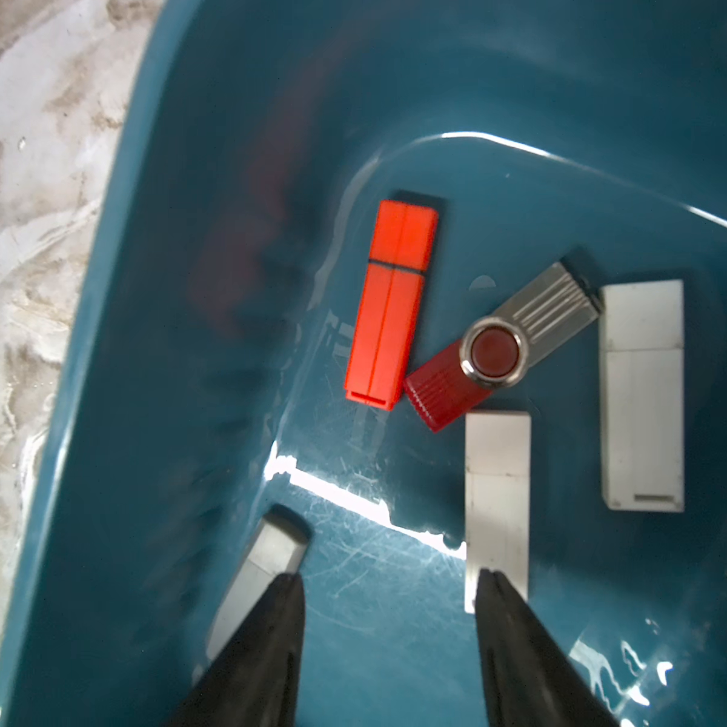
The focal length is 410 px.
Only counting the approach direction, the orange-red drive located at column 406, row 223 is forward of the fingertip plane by 5.5 cm.
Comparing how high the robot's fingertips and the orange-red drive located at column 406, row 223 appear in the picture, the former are lower.
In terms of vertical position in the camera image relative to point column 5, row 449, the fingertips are further down.
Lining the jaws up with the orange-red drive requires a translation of 0.3 cm to the right and 6.9 cm up.
